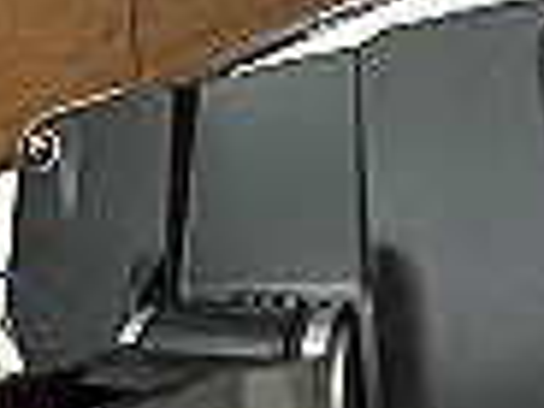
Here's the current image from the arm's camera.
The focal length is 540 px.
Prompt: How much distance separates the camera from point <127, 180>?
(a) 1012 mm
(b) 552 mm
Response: (b) 552 mm

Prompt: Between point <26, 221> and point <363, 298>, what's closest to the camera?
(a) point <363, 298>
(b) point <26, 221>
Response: (a) point <363, 298>

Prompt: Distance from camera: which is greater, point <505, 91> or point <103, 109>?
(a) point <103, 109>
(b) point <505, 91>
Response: (a) point <103, 109>

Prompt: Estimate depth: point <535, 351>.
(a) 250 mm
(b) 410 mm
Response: (b) 410 mm

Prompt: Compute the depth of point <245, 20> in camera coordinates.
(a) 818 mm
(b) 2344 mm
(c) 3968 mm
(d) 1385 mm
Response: (a) 818 mm

